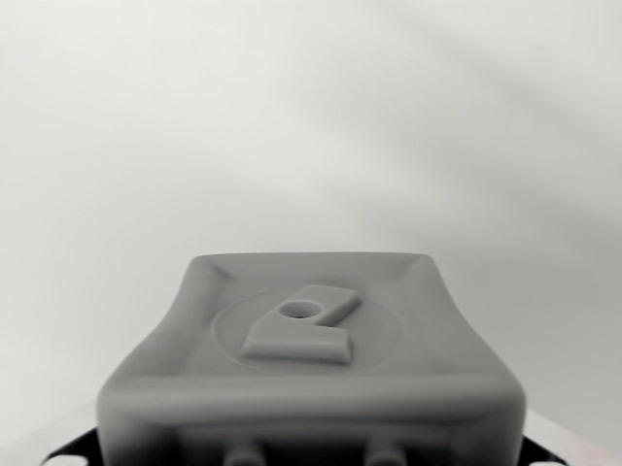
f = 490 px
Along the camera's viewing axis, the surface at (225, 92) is twenty-two centimetres out.
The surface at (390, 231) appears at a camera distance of twenty-four centimetres.
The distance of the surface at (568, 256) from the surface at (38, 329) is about twenty-seven centimetres.
